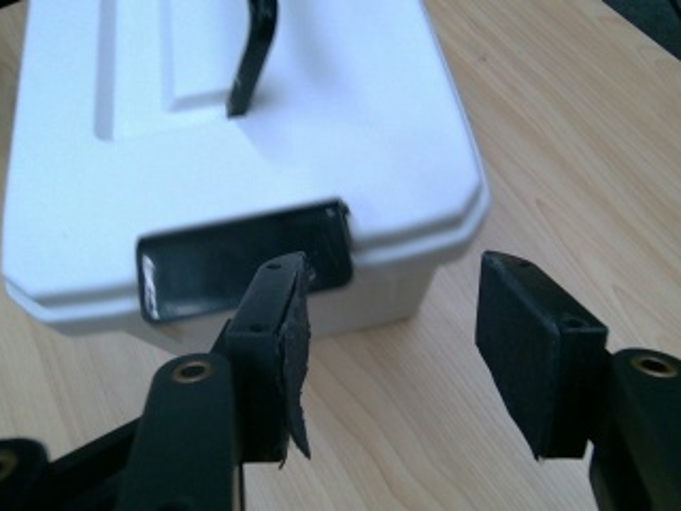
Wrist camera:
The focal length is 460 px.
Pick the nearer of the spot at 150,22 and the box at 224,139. The box at 224,139.
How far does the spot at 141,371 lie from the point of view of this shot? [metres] About 0.287 m.
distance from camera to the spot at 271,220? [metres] About 0.159 m.
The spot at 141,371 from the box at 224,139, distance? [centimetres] About 17.7 cm.
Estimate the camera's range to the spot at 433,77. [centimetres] About 18.4 cm.
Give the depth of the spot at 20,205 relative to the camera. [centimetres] About 17.0 cm.
